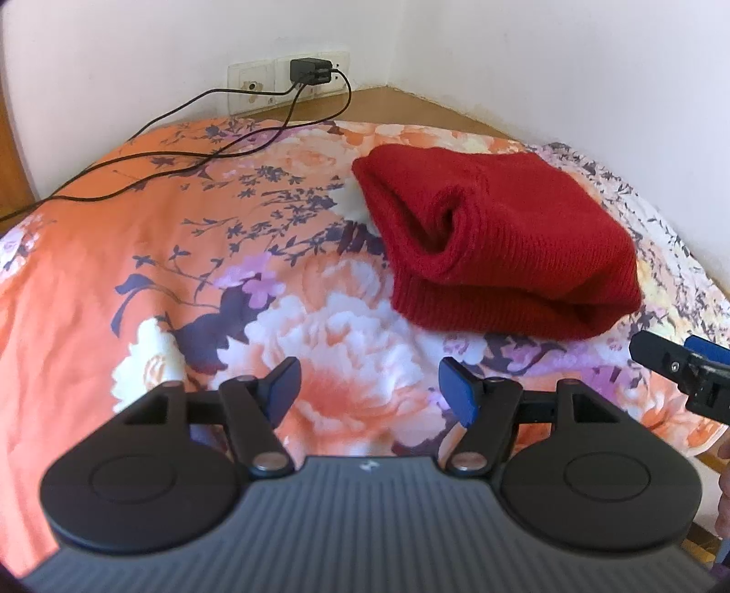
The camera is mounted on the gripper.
How far is point <230, 81> from where the picture was taken, in centimetres? 43.3
So how far away from us is point <120, 119> in this picture, in centimetres? 32.7
Point <605, 217> further away than point <551, 111>? Answer yes or no. No
between the bed at <136, 255> and point <194, 49> which is further from camera point <194, 49>
Estimate how far from the lens point <100, 399> is. [centimetres] 16.1
Give me the range from the camera to point <367, 309>. [centimetres] 24.9
Measure how far the bed at <136, 255> and point <120, 119> are from each other. [centimetres] 26.4
How far would I have to move to get from point <551, 111> to point <367, 309> in a straight line, in centimetres? 57.6
